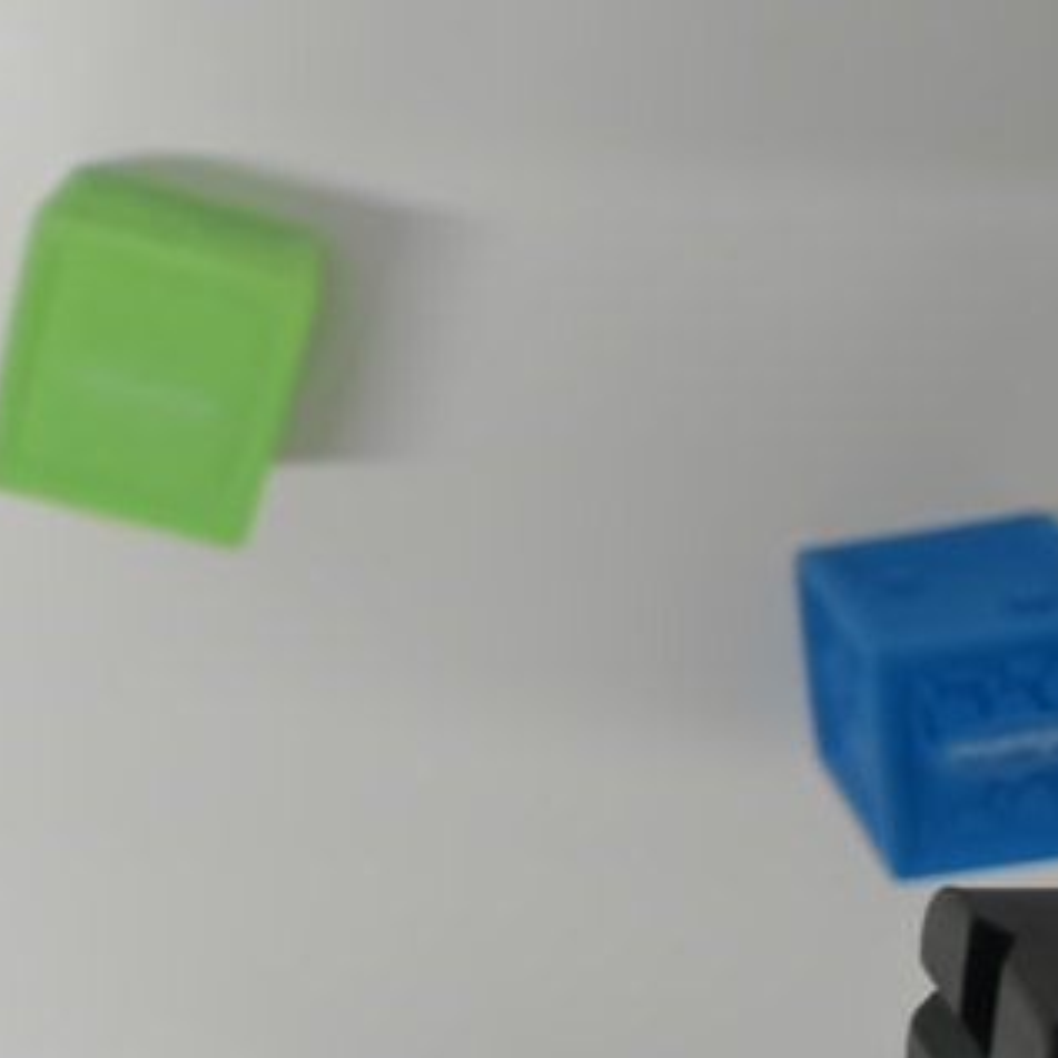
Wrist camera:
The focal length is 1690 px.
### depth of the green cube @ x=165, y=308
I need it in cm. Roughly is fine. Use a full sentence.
The z-distance from the camera to the green cube @ x=165, y=308 is 31cm.

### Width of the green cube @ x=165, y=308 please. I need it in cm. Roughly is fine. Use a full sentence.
The real width of the green cube @ x=165, y=308 is roughly 5cm.

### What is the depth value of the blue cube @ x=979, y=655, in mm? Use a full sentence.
The z-distance from the camera to the blue cube @ x=979, y=655 is 331mm.

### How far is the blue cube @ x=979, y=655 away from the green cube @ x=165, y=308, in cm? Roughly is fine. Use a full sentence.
The vector from the blue cube @ x=979, y=655 to the green cube @ x=165, y=308 has a length of 17cm.

